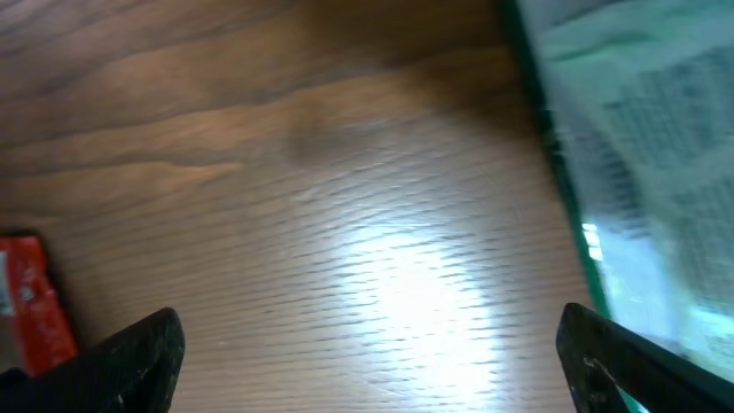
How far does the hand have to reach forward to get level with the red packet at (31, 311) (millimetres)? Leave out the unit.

71

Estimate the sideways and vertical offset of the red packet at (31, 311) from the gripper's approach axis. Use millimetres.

165 to the left, 53 down

